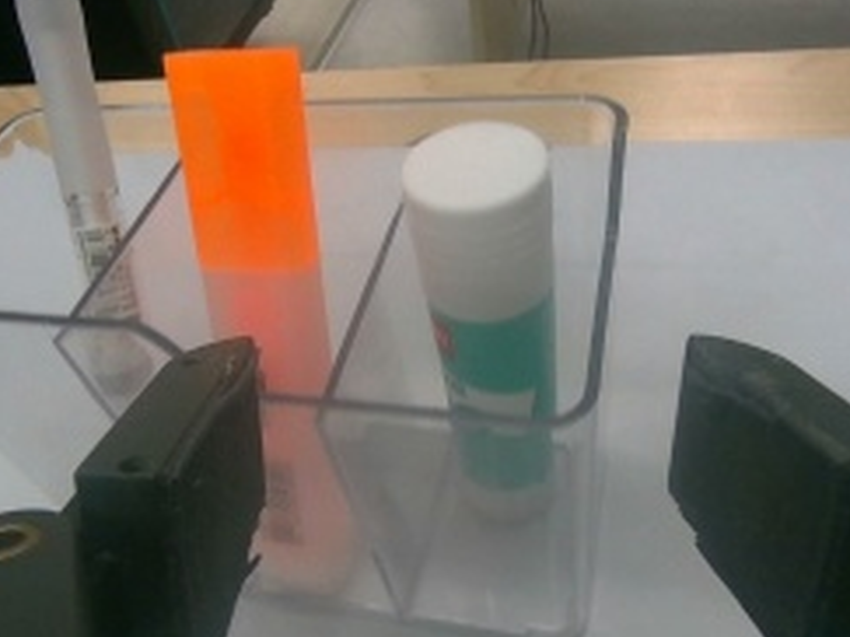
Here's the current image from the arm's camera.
Prompt: Which half of the photo should I crop off to remove the orange marker cap at pixel 232,85, right or left?
[A] left [B] right
Response: A

Prompt: Suppose the image is cut in two down the middle and only the right piece is saved. Is the orange marker cap at pixel 232,85 in the saved piece?
[A] no [B] yes
Response: A

